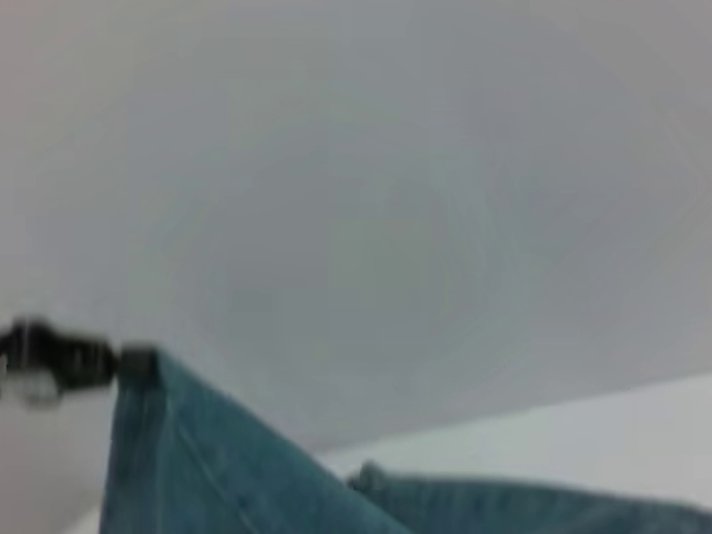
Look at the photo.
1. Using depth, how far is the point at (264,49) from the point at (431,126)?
The distance is about 10.6 centimeters.
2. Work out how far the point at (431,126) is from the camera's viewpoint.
I'd say 52.0 centimeters.
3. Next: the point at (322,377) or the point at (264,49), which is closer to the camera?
The point at (264,49), by the look of it.
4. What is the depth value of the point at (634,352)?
56.5 centimeters, roughly.
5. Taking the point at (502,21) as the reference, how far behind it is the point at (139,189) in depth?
Close to 18.8 centimeters.
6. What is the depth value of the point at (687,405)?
Its depth is about 54.7 centimeters.
